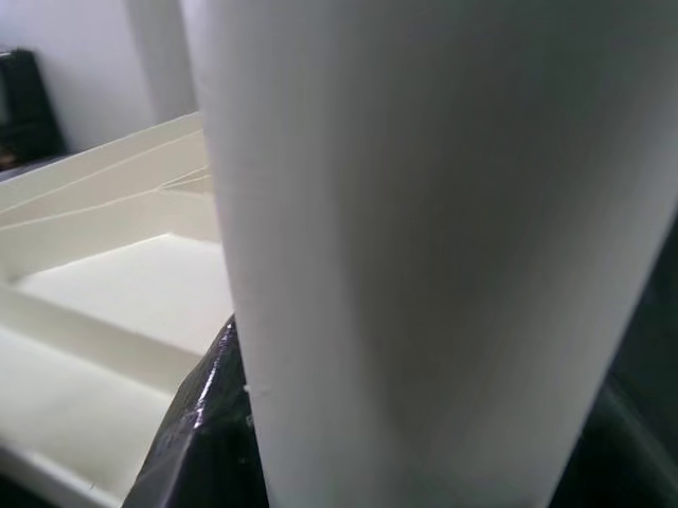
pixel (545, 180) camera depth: 4.5 cm
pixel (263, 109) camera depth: 4.5 cm
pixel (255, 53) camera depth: 4.3 cm
